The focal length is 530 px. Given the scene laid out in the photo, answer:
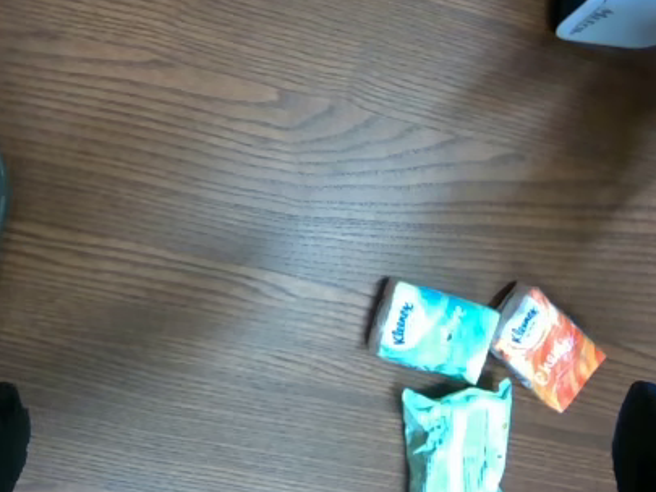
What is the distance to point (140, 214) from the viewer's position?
1.100ft

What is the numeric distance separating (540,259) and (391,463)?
18.3cm

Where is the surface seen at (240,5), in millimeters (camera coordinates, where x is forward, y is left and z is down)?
(346, 59, -162)

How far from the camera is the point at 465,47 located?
38.2cm

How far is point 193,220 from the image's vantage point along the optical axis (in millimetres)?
343

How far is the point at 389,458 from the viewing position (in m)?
0.379

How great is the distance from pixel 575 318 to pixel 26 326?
385 mm

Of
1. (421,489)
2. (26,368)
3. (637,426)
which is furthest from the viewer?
(421,489)

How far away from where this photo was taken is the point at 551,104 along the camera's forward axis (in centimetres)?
39.8

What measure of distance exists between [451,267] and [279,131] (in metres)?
0.155

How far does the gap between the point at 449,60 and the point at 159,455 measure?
338mm

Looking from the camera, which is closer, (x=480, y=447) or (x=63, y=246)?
(x=63, y=246)

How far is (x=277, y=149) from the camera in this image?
35.4cm

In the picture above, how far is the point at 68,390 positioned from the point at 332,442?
0.180m

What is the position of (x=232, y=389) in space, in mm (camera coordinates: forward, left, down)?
(353, 65, 96)

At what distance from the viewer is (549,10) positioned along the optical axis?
39.6 centimetres

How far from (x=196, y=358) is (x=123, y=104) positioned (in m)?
0.174

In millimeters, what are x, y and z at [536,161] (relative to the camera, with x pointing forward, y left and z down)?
(397, -152, -63)

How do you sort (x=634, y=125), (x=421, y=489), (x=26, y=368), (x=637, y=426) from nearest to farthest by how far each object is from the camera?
(x=637, y=426) < (x=26, y=368) < (x=421, y=489) < (x=634, y=125)

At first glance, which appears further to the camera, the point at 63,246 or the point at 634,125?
the point at 634,125

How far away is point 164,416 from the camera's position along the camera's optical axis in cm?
34.3

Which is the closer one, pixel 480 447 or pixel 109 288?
pixel 109 288

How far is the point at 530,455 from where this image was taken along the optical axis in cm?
40.3
